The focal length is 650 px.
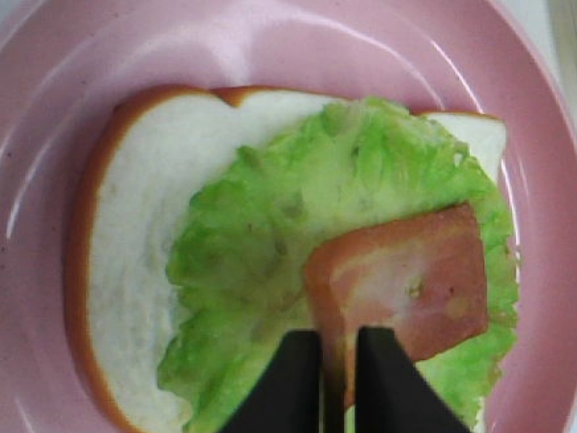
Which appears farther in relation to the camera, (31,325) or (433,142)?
(433,142)

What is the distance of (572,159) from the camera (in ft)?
0.724

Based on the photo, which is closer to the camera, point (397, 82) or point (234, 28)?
point (234, 28)

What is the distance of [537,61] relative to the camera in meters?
0.212

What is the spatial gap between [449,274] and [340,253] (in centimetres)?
3.8

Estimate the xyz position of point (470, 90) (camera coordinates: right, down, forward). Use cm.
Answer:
(6.3, -4.4, 22.2)

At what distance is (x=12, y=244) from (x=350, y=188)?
0.087 metres

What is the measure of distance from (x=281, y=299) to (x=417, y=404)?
0.083 metres

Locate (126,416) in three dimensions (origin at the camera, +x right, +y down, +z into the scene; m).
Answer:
(-0.039, 0.048, 0.162)

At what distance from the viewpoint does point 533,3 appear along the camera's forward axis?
0.258 metres

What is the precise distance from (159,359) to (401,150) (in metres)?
0.087

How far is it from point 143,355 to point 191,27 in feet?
0.293

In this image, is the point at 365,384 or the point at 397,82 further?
the point at 397,82

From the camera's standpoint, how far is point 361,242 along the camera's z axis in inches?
6.79

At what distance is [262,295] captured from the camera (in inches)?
6.59

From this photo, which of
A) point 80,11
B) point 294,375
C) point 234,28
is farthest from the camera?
point 234,28

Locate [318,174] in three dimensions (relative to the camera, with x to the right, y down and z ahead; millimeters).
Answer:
(8, -11, 176)

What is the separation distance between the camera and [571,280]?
0.226m

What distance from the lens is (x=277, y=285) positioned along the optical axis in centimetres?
16.9

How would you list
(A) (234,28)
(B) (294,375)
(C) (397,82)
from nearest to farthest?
(B) (294,375) < (A) (234,28) < (C) (397,82)

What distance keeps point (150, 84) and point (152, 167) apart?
2.9 centimetres

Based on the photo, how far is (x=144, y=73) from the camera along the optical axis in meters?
0.180

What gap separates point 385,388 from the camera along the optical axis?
0.093 m
